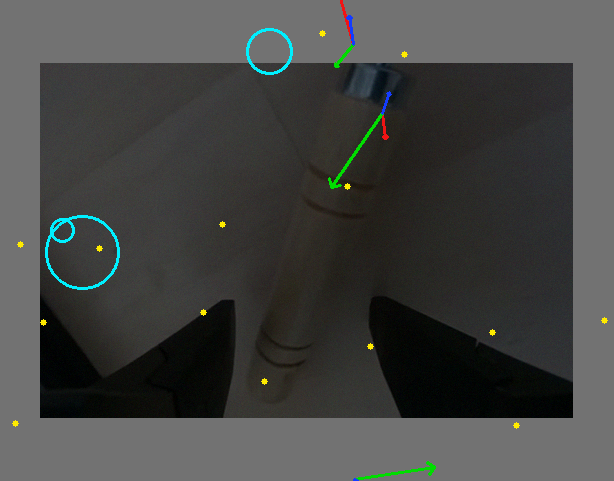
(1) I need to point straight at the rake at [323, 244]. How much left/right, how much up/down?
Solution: right by 3mm; up by 27mm
